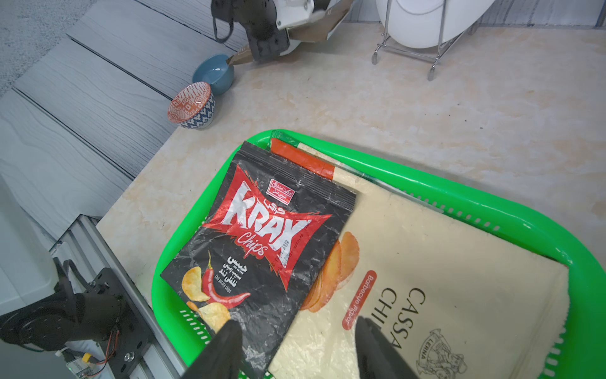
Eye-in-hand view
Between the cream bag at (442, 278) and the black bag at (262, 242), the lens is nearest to the cream bag.
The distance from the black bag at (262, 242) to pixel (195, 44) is 0.58 m.
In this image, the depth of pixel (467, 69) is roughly 0.34 m.
